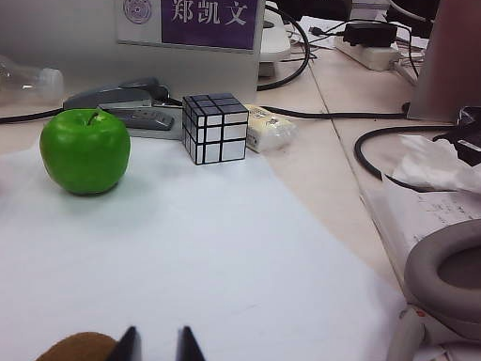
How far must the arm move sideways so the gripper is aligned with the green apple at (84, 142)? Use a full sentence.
To line the gripper up with the green apple at (84, 142), it needs to move 9.5 cm left.

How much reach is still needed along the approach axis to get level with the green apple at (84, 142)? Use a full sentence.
The gripper's remaining advance to be level with the green apple at (84, 142) is 26.0 cm.

